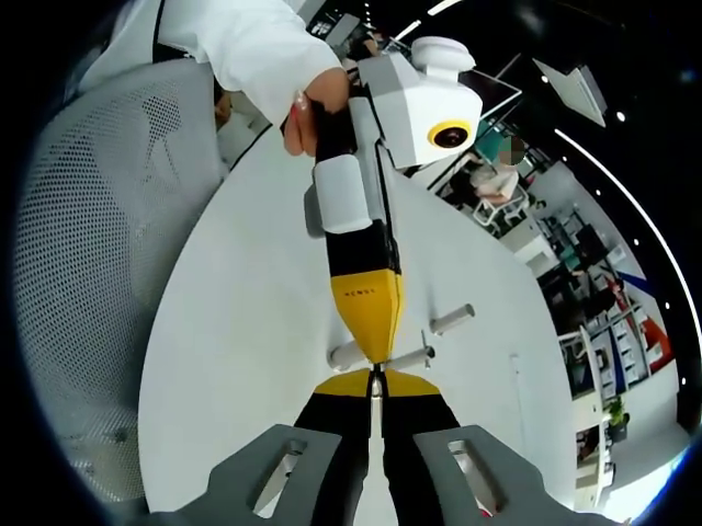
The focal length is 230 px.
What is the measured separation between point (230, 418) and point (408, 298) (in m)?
0.26

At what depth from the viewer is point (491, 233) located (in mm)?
3186

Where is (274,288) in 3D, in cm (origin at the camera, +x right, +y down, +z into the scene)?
(-8.8, 2.0, 21.6)

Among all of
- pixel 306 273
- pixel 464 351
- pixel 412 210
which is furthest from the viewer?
pixel 412 210

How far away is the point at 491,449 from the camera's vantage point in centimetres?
4.4

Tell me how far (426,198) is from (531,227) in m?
3.12

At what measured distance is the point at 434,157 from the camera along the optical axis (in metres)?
0.14

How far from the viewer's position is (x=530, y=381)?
0.40 meters

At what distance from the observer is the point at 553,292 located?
304.1cm

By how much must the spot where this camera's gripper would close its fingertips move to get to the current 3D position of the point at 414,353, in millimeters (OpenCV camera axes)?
(43, 18, 81)

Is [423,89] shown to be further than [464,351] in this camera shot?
No

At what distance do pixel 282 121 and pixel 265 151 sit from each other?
0.23 m

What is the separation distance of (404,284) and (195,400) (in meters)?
0.29

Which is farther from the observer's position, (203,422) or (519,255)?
(519,255)

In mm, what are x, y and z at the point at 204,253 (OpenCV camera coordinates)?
(-156, -15, 189)

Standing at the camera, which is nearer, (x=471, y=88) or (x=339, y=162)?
(x=339, y=162)

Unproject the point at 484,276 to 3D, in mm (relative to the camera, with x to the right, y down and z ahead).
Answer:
(285, 19, 506)

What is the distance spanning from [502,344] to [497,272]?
244 millimetres

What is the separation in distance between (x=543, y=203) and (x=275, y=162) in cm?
565.7

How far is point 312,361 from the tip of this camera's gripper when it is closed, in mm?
92

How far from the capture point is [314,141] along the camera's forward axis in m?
0.13

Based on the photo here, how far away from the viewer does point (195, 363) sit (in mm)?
138

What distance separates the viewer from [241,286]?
0.20 metres

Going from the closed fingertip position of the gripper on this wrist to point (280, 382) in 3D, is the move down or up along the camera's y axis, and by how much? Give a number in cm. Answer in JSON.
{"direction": "down", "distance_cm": 3.5}

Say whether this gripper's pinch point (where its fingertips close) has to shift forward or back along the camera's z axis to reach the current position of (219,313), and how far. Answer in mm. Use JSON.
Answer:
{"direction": "forward", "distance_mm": 46}

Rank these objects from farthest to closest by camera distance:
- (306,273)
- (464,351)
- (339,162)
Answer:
(464,351) > (306,273) > (339,162)

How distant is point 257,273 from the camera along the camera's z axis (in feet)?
0.70
